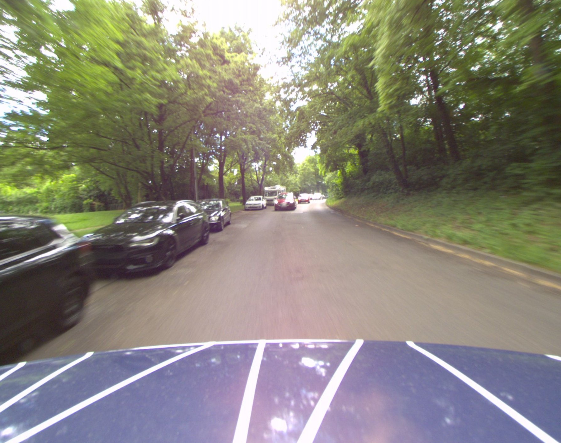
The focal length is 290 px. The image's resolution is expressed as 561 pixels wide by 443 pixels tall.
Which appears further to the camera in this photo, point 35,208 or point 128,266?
point 35,208

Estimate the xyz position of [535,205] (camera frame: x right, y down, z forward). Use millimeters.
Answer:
(6996, -471, 8386)

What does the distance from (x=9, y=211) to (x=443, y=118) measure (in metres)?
46.7

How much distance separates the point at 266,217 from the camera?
1941cm

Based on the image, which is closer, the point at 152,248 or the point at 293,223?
the point at 152,248

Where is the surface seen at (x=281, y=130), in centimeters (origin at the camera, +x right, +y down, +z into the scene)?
(1, -593, 1843)

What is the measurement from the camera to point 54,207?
31378 millimetres

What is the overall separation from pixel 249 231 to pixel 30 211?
35.4 metres

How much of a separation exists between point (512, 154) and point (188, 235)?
11717 mm

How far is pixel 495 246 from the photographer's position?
22.1 feet

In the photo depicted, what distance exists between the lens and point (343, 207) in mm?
22948

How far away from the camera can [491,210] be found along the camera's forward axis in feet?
30.3

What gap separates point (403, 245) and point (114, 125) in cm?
1230

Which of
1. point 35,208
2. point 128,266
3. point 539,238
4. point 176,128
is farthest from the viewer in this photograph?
point 35,208

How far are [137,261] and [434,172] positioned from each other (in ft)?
52.8

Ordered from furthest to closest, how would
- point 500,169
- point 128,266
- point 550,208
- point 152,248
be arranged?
point 500,169 → point 550,208 → point 152,248 → point 128,266

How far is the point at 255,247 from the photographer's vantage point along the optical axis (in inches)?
362

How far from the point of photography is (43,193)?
108 feet

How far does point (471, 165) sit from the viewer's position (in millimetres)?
12897

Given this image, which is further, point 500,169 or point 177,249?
point 500,169

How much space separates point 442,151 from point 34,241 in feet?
72.1

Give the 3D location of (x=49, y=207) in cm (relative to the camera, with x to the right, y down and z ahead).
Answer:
(-2697, -159, 3185)

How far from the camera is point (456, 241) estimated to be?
294 inches
